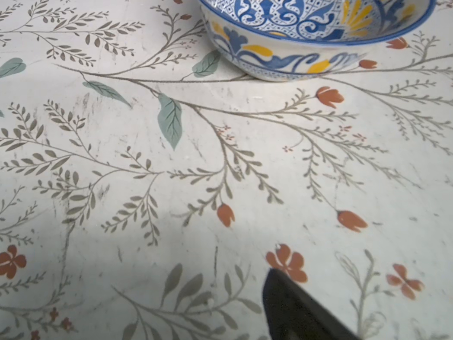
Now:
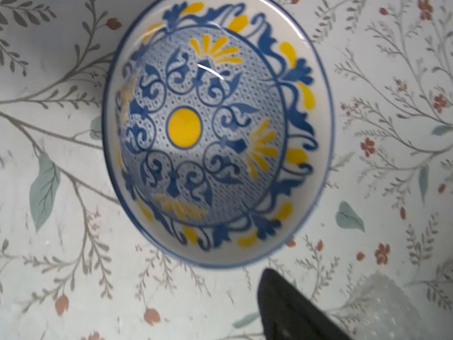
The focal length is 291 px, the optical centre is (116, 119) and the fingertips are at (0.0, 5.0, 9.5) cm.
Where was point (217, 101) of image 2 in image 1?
[293, 20]
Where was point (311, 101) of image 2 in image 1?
out of view
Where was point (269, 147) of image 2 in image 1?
[361, 11]
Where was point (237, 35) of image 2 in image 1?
out of view
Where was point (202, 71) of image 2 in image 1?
[267, 8]
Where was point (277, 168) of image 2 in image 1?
[379, 9]
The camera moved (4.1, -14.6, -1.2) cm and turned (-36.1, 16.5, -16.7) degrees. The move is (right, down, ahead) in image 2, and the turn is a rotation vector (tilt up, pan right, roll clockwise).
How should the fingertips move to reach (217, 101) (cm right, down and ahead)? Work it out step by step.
Same point in image 1: (293, 20)
Lens distortion: small
With the camera's turn undone = (293, 20) rotated by (36.1, -16.5, 16.7) degrees = (299, -159)
Parallax in y = -159 - 101 = -260 px
Pixels from centre = -159 - 119 = -278 px
Depth = (focal length * move down - pixels from centre * move ahead) / parallax = (291 * (-14.6) - (-278) * (-1.2)) / (-260) = (-4248.6 - 333.6) / (-260) = -4582.2 / (-260) = 17.6 cm
Right of the camera = (x - centre x) * depth / focal length = (217 - 116) * 17.6 / 291 = 6.1 cm
Down from the camera = (y - centre y) * depth / focal length = (101 - 119) * 17.6 / 291 = -1.1 cm
Offset = (right, down, depth) - fingertips = (6.1, -1.1, 17.6) - (0.0, 5.0, 9.5) = (6.1, -6.1, 8.1) cm
Between the fingers? no
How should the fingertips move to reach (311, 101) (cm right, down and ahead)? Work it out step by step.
Same point in image 1: out of view, so can't triangulate
Depth by eye: about 15.3 cm
Right of the camera = (x - centre x) * depth / focal length = (311 - 116) * 15.3 / 291 = 10.3 cm
Down from the camera = (y - centre y) * depth / focal length = (101 - 119) * 15.3 / 291 = -0.9 cm
Offset = (right, down, depth) - fingertips = (10.3, -0.9, 15.3) - (0.0, 5.0, 9.5) = (10.3, -5.9, 5.8) cm
Between the fingers? no
